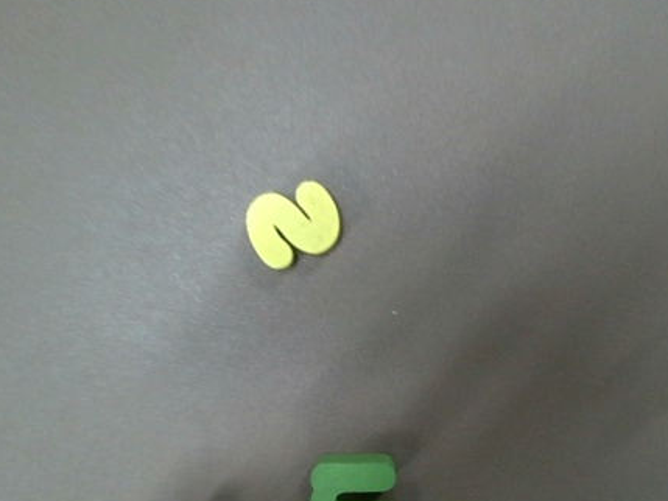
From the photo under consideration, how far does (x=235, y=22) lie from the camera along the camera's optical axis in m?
0.173

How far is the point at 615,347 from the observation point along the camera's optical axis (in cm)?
16.7

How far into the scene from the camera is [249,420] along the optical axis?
0.558 feet

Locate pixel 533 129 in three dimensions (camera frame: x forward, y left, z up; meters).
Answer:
(0.170, -0.057, 0.034)

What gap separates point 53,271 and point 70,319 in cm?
1.4

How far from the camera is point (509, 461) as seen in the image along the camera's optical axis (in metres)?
0.167

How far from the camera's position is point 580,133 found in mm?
169

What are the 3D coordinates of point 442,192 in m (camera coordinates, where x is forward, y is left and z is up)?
(0.170, -0.031, 0.016)

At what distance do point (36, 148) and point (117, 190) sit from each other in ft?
0.078

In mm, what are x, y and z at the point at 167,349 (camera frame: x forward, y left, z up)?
(171, 46, -28)

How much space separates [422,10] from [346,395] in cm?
11.0

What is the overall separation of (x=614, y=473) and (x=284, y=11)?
6.40 inches

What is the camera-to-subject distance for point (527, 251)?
0.169 metres

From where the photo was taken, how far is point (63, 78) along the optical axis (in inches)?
6.84

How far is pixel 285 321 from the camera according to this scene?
0.559 feet

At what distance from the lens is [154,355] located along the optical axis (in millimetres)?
171

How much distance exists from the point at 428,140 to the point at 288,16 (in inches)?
2.00

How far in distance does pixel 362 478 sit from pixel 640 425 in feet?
0.276
